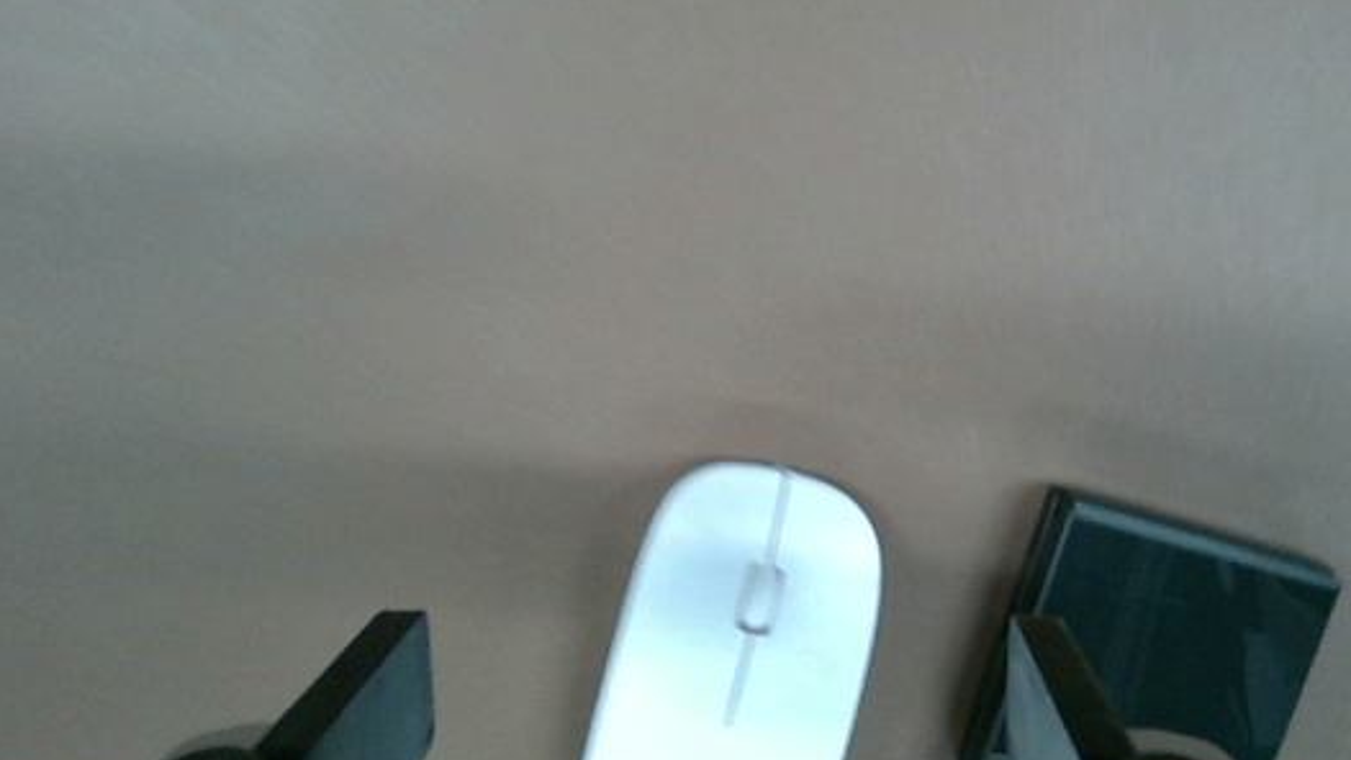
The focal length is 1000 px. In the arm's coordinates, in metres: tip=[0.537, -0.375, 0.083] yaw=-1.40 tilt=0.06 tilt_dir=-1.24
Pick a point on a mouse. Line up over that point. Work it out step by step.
Mouse: pixel (733, 684)
Going straight down, the gripper lands at: (722, 568)
Gap right in the picture ~ 0.003 m
Gap up in the picture ~ -0.026 m
Picture right, in the arm's axes = (cos(yaw), sin(yaw)) = (cos(-1.40), sin(-1.40)) = (0.170, -0.985)
Picture up, in the arm's axes = (-sin(yaw), cos(yaw)) = (0.985, 0.170)
Move = gap right * picture right + gap up * picture up = 0.003 * (0.170, -0.985) + (-0.026) * (0.985, 0.170) = (-0.025, -0.007) m
New position = tip + move = (0.537, -0.375) + (-0.025, -0.007) = (0.512, -0.382) m
Distance to move = sqrt((-0.025)**2 + (-0.007)**2) = 0.026 m
Lined up to begin with (within 0.02 m)? 0.026 >= 0.02, so no
